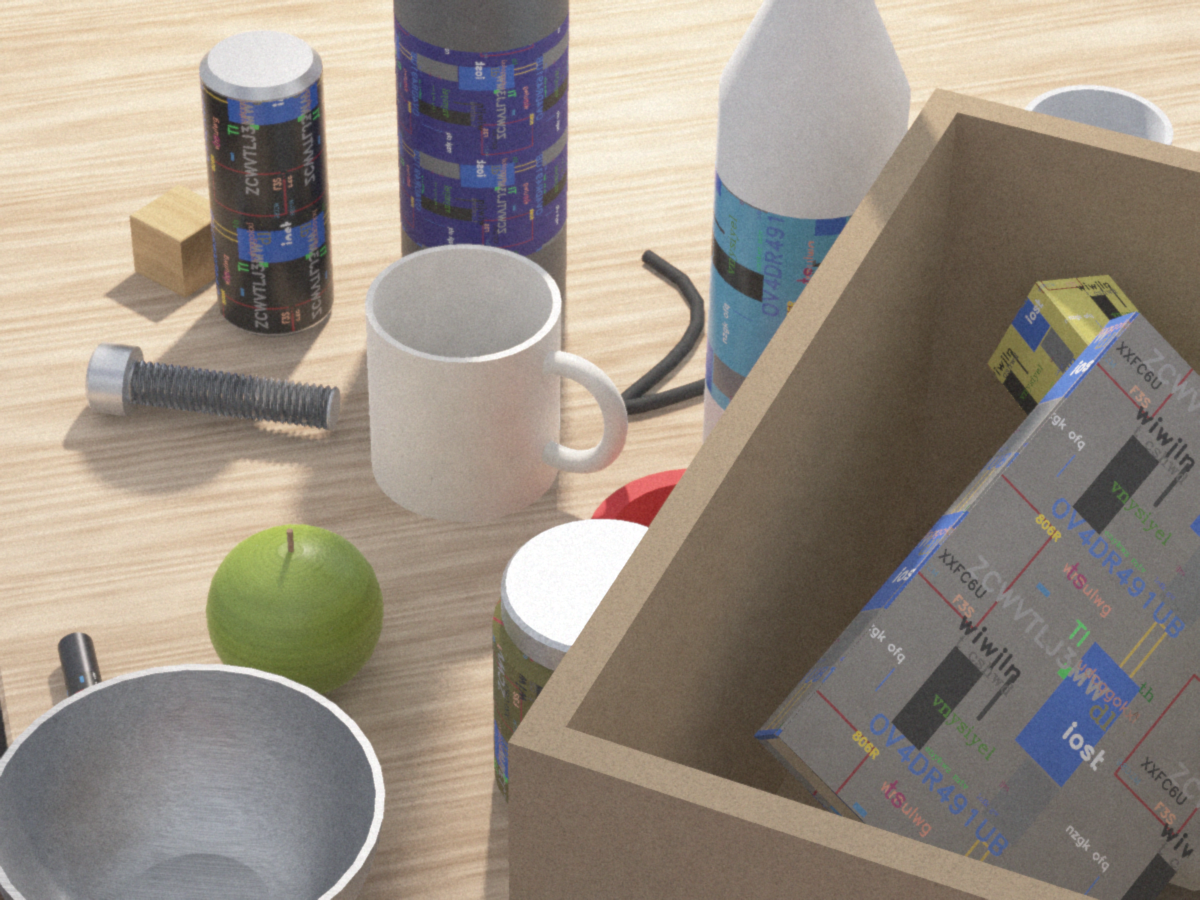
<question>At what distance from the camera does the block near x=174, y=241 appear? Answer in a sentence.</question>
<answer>The distance from the camera to the block near x=174, y=241 comes out to 1.41 m.</answer>
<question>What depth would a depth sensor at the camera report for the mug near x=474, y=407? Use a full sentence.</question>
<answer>Along the camera's viewing axis, the mug near x=474, y=407 is 1.27 m out.</answer>
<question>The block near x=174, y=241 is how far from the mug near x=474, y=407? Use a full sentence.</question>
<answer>The straight-line distance between the mug near x=474, y=407 and the block near x=174, y=241 is 0.21 m.</answer>
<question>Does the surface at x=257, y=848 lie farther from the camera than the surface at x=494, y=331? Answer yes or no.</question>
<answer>No</answer>
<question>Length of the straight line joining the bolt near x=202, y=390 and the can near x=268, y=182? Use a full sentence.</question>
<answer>The Euclidean distance from the bolt near x=202, y=390 to the can near x=268, y=182 measures 0.09 m.</answer>
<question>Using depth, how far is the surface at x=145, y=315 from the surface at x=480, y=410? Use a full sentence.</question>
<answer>The actual distance between the surface at x=145, y=315 and the surface at x=480, y=410 is close to 0.22 m.</answer>
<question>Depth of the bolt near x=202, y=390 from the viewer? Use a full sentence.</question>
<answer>In this image, the depth of the bolt near x=202, y=390 is roughly 1.34 m.</answer>
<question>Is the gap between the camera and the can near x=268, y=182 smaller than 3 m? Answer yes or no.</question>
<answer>Yes</answer>
